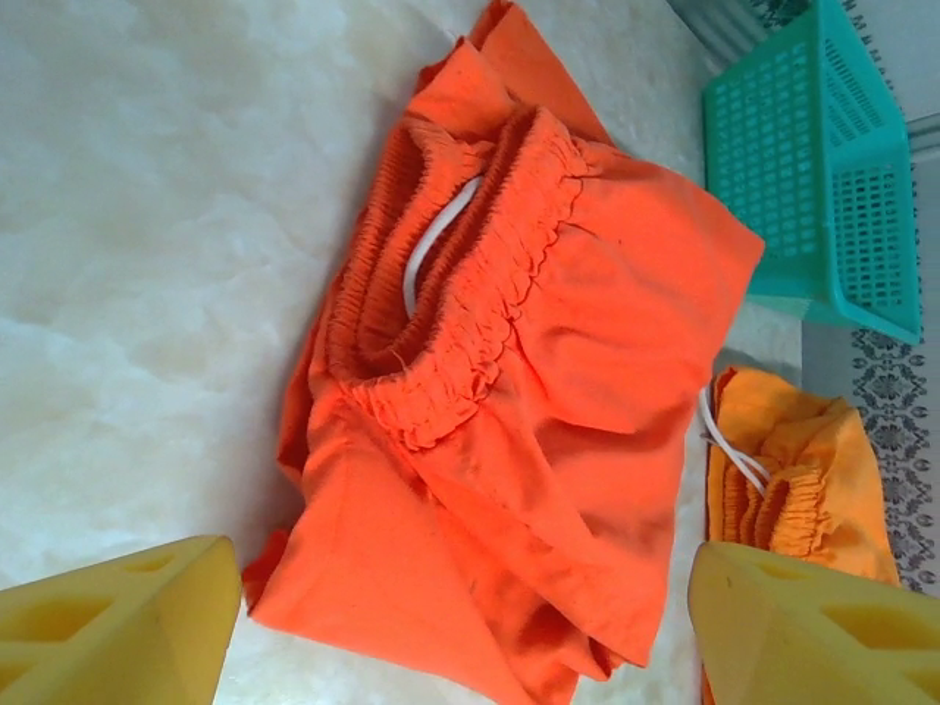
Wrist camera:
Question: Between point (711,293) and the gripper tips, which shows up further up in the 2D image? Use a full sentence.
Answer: In the 2D image, point (711,293) appears further up.

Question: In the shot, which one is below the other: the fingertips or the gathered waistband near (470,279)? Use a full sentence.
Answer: The fingertips appear below the gathered waistband near (470,279) in the shot.

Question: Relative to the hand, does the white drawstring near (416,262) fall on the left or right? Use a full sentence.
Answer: Relative to my fingers, the white drawstring near (416,262) is on my left.

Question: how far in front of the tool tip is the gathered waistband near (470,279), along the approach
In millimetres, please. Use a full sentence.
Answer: Ignoring sideways offset, the gathered waistband near (470,279) is ahead of the fingertips along the gripper's axis by 166 mm.

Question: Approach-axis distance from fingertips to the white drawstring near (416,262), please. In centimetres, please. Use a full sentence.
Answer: Looking down the gripper's axis, the fingertips are behind the white drawstring near (416,262) by 16.6 cm.

